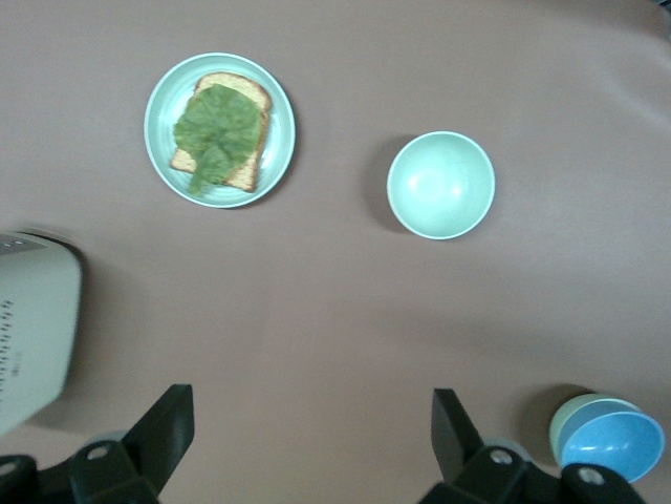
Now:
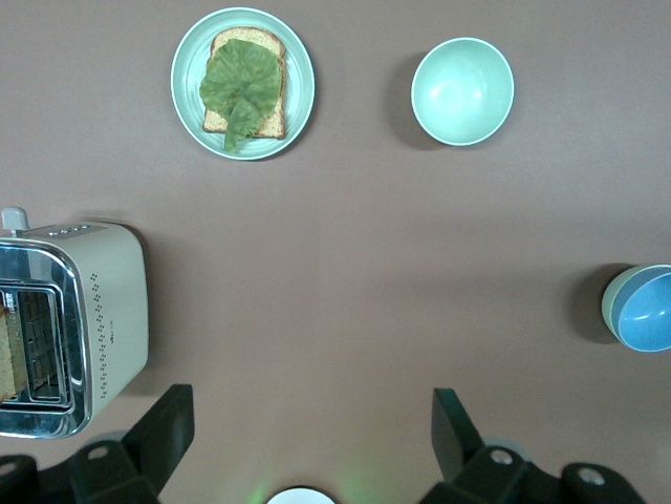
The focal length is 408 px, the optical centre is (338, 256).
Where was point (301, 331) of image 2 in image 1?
[233, 392]
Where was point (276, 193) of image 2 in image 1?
[234, 245]
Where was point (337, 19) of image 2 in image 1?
[330, 85]
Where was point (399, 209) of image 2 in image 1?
[359, 286]
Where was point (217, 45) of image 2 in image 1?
[202, 86]
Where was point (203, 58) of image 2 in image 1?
[186, 96]
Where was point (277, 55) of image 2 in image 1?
[261, 108]
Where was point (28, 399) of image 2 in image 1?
out of view
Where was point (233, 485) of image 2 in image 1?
out of view
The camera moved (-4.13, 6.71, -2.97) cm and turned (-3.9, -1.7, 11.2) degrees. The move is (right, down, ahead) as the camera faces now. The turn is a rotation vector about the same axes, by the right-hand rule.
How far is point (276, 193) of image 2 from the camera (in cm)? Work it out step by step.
Match in image 1: (234, 245)
Lens distortion: small
Corrected for the turn = (234, 245) rotated by (3.9, 1.7, -11.2) degrees = (244, 237)
Parallax in y = 237 - 193 = 44 px
Pixels from centre = 237 - 256 = -19 px
Depth = (focal length * move down - pixels from centre * move ahead) / parallax = (408 * 6.71 - (-19) * (-2.97)) / 44 = (2737.68 - 56.43) / 44 = 2681.25 / 44 = 60.9 cm
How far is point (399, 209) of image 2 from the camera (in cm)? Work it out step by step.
Match in image 1: (359, 286)
Lens distortion: small
Corrected for the turn = (359, 286) rotated by (3.9, 1.7, -11.2) degrees = (374, 253)
Parallax in y = 253 - 209 = 44 px
Pixels from centre = 253 - 256 = -3 px
Depth = (focal length * move down - pixels from centre * move ahead) / parallax = (408 * 6.71 - (-3) * (-2.97)) / 44 = (2737.68 - 8.91) / 44 = 2728.77 / 44 = 62.0 cm
